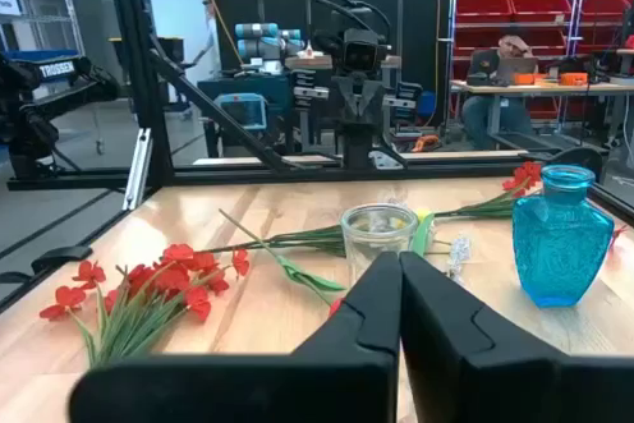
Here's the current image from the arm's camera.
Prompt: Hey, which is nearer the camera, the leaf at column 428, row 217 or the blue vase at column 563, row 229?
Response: Going with the blue vase.

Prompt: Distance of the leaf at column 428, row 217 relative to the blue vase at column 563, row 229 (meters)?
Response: Roughly 0.216 m.

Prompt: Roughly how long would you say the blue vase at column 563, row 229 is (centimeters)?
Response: 13.1 cm or so.

